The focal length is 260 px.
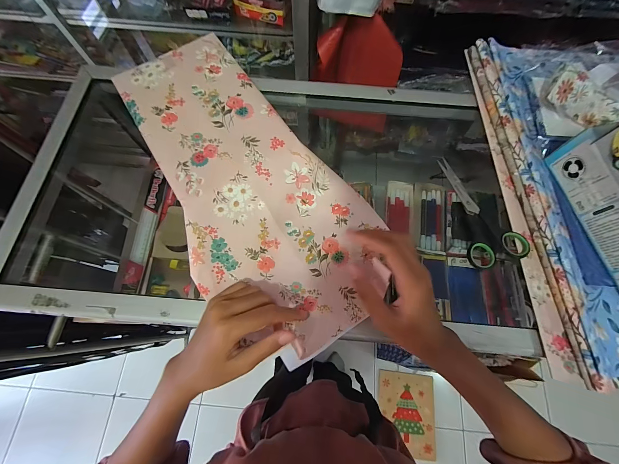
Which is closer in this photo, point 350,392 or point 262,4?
point 262,4

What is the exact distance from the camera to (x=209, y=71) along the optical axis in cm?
32.8

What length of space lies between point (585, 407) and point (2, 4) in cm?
270.8

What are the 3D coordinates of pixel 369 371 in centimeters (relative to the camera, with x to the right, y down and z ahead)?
(28.2, 65.4, 122.5)

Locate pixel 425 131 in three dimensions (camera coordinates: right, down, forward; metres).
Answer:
(0.539, -0.466, 1.215)

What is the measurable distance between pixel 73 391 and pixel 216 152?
5.147ft

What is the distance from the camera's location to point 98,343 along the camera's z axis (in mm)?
600

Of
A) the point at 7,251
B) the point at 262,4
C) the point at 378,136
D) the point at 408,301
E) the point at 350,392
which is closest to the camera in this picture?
the point at 408,301

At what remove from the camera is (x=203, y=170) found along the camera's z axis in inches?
11.20

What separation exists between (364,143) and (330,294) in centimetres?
118.5

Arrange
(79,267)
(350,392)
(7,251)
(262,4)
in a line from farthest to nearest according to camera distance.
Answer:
(350,392) > (262,4) > (79,267) > (7,251)

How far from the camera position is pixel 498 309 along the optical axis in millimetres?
508

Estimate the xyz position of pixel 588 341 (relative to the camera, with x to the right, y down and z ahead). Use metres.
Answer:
(0.295, 0.116, 0.277)

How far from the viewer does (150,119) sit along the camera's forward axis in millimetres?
304

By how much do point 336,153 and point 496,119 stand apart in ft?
3.53

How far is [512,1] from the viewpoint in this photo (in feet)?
2.22

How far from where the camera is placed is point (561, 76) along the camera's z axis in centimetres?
35.9

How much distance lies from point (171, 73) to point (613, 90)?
0.65 m

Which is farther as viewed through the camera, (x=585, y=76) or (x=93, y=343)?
(x=93, y=343)

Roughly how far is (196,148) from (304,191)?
0.13 metres

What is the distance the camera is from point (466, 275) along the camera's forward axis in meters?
0.52

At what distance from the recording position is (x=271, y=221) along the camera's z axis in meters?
0.29
